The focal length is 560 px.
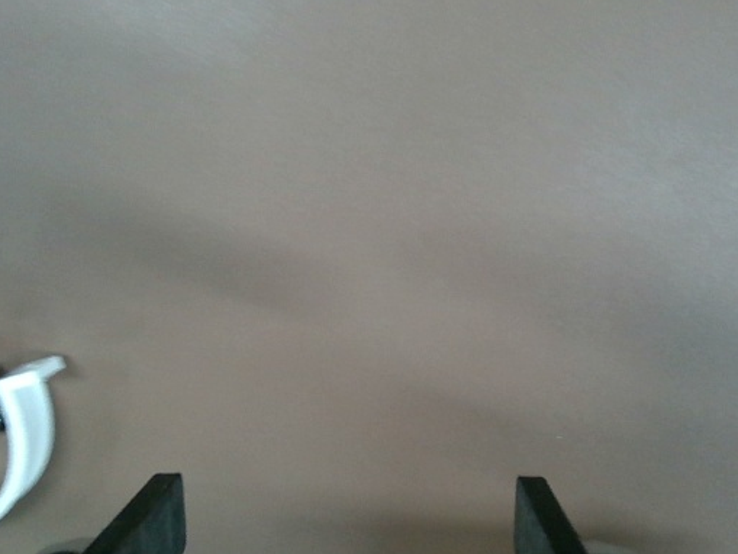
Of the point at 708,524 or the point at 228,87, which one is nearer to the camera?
the point at 228,87

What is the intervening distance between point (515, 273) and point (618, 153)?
79 millimetres

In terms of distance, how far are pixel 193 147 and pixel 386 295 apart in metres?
0.125

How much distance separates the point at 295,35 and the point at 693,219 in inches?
8.73

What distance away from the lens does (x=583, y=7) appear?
0.866 feet

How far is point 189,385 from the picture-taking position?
0.323 meters

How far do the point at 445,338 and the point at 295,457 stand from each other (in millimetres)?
116

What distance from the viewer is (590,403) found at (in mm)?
315

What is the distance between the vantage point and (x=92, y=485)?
344 millimetres

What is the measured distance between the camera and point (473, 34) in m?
0.269

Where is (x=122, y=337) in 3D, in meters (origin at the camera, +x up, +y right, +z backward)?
(-0.034, -0.138, -0.318)

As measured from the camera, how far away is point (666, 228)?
28.8cm

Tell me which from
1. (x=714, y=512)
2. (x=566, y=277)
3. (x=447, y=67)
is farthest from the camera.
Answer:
(x=714, y=512)

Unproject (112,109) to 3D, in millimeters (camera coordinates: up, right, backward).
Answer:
(84, -129, -286)

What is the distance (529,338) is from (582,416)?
0.193ft

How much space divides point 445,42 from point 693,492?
296mm

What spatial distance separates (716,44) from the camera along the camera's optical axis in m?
0.265

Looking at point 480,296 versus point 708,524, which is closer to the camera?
point 480,296

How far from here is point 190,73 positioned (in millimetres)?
280

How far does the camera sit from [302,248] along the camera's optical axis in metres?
0.300

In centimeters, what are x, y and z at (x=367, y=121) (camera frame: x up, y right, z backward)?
(7.7, -0.1, -28.2)

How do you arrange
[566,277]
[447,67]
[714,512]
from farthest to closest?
1. [714,512]
2. [566,277]
3. [447,67]

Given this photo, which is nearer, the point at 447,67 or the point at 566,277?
the point at 447,67
